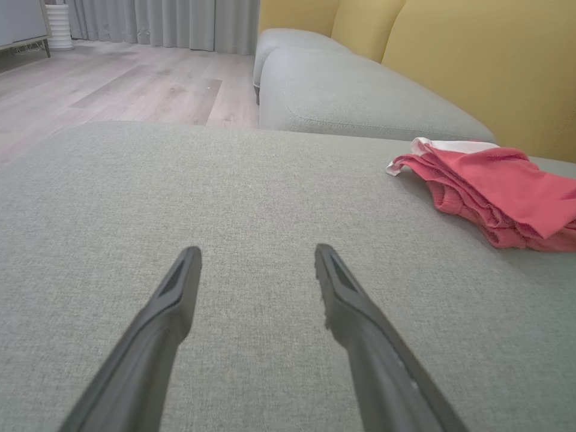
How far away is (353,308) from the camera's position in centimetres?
7.8

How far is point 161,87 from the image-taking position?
197.7 centimetres

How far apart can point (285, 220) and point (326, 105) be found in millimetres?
545

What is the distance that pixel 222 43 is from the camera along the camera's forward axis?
347.9 centimetres

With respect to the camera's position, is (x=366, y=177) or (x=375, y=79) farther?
(x=375, y=79)

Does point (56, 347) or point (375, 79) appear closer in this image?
point (56, 347)

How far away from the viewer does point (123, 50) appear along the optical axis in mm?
2928

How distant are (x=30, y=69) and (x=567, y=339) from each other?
3.020 m

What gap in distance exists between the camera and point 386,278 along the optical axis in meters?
0.236

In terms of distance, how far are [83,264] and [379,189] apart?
294 millimetres

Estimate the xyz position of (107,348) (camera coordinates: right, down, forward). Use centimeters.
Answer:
(-10.9, 8.0, 16.1)

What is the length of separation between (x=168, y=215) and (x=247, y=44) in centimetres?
386.4

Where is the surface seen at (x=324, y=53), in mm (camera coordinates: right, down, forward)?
(165, -753, 1400)

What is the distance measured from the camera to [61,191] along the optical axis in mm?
269

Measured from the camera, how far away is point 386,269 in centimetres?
24.3

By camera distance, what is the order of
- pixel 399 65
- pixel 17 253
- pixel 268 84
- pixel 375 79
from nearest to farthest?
pixel 17 253, pixel 375 79, pixel 268 84, pixel 399 65

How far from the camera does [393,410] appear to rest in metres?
0.056

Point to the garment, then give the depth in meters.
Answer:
(508, 195), 0.284 meters
